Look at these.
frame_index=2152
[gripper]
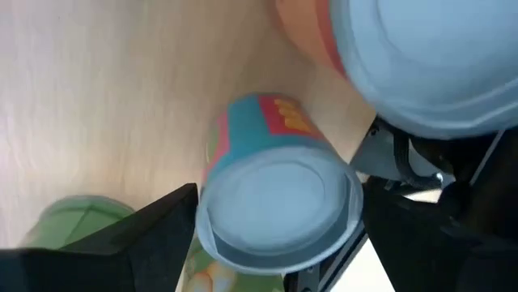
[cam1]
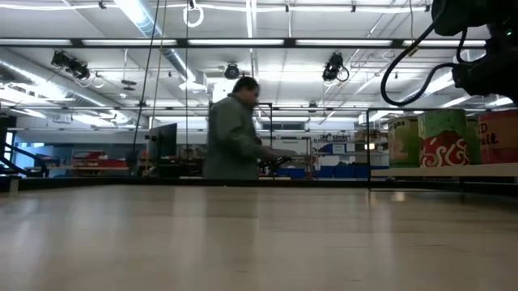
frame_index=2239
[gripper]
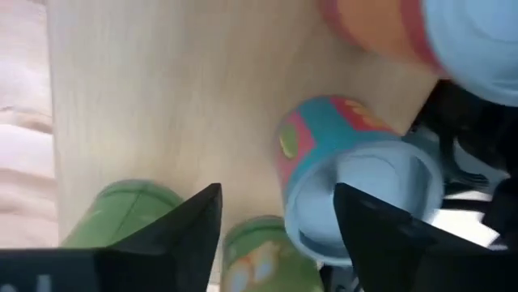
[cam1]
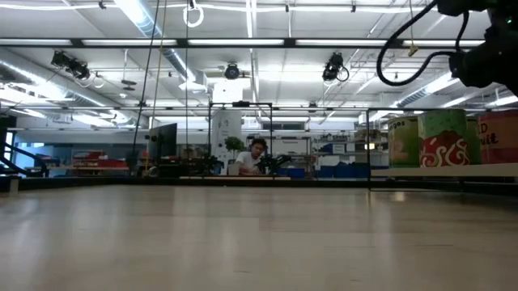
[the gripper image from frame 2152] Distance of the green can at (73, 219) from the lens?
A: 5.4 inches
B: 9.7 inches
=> A
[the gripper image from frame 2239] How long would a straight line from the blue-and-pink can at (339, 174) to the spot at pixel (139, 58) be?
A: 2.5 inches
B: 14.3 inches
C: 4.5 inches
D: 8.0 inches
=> C
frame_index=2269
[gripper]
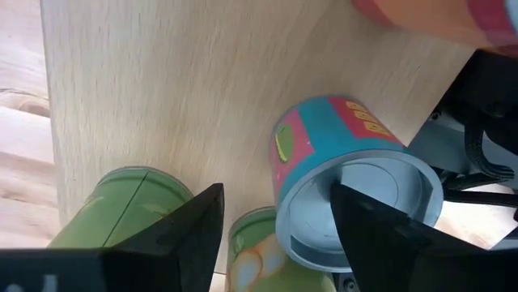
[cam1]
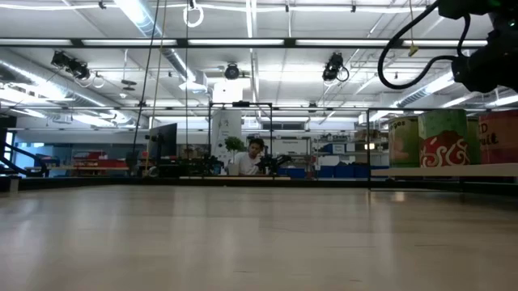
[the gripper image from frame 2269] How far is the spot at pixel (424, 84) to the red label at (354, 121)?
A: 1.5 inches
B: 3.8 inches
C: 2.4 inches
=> C
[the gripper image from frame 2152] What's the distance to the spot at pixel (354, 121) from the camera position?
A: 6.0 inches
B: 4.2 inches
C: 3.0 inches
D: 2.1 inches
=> A
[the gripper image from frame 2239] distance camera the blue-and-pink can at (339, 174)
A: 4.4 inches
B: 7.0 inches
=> A
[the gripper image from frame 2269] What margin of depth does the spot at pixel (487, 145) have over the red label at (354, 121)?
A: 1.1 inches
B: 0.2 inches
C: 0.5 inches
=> A
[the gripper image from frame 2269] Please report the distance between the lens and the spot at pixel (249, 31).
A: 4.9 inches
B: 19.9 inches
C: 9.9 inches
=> A
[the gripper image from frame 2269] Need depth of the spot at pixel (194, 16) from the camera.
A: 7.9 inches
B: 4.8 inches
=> B
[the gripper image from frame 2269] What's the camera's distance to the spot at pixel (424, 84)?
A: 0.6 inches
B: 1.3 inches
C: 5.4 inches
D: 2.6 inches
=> C
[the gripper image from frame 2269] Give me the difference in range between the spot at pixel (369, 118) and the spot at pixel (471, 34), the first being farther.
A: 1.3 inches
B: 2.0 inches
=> B
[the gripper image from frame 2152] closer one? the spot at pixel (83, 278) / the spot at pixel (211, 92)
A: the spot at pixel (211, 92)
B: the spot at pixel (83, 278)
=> B
